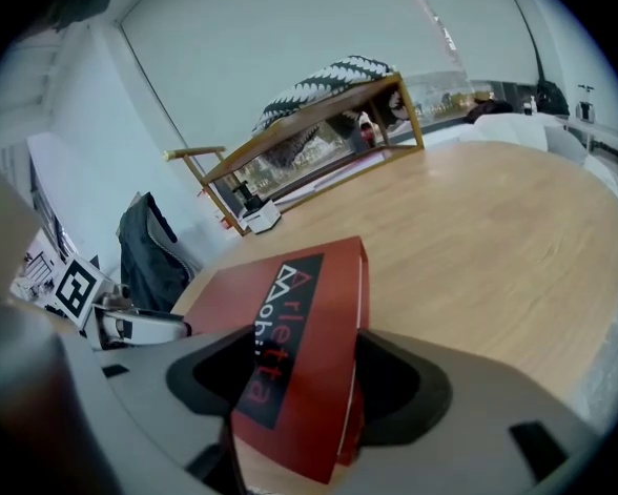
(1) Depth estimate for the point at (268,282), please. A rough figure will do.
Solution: 5 in
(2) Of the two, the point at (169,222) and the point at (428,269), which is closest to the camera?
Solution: The point at (428,269)
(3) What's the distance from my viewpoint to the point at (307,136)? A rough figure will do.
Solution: 24 in
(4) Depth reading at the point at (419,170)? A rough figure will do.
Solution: 11 in
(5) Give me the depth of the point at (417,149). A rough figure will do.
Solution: 15 in
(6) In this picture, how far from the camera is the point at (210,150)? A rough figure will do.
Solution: 20 in
